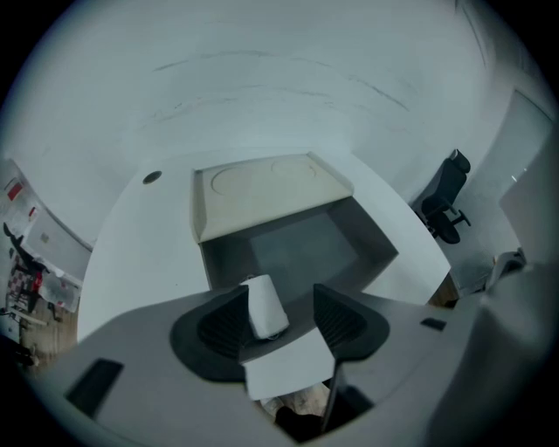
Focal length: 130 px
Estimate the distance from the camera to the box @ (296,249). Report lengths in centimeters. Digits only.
19.8
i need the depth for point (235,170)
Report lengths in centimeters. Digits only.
20.3
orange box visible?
No.
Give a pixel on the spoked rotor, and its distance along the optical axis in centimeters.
No spoked rotor visible.
